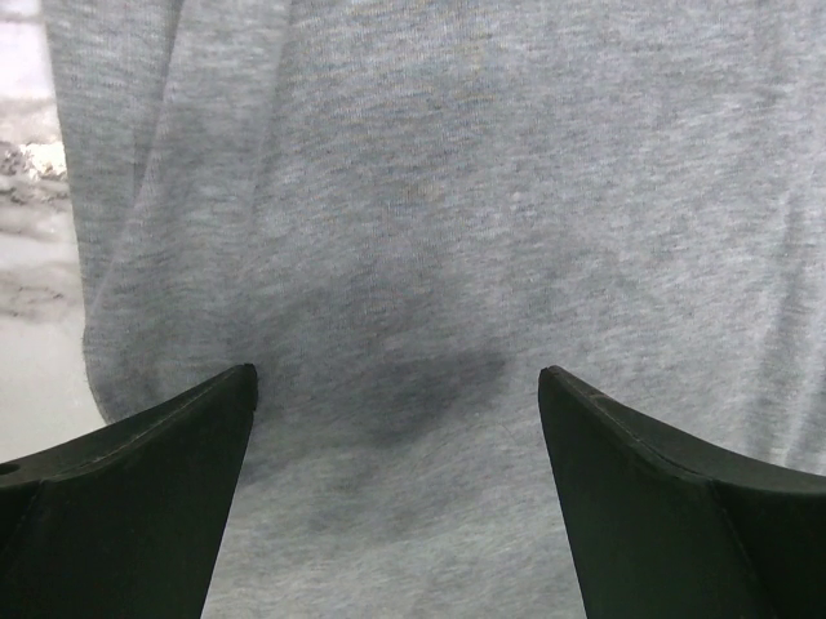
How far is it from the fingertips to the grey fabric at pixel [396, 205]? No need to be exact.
5 cm

